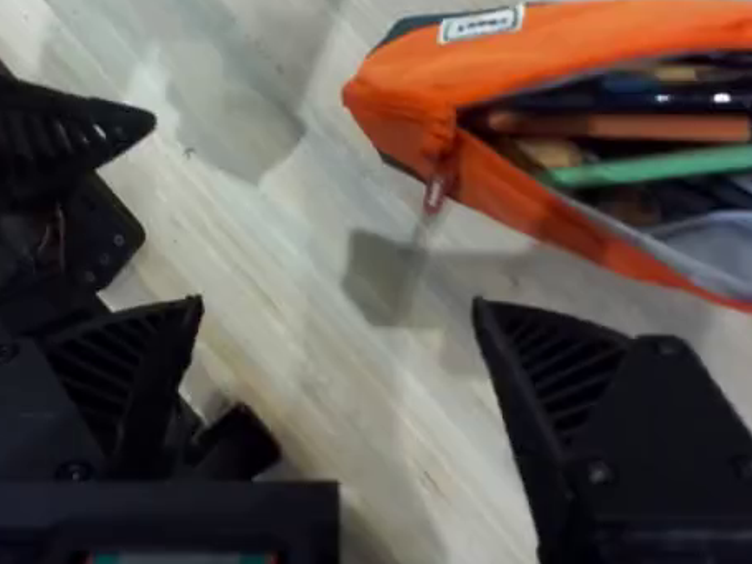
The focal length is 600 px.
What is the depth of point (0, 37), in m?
0.428
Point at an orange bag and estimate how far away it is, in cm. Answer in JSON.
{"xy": [450, 62], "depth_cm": 24.7}
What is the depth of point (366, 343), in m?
0.379
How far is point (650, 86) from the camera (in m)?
0.248
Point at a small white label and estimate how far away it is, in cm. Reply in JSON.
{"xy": [498, 20], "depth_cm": 26.7}
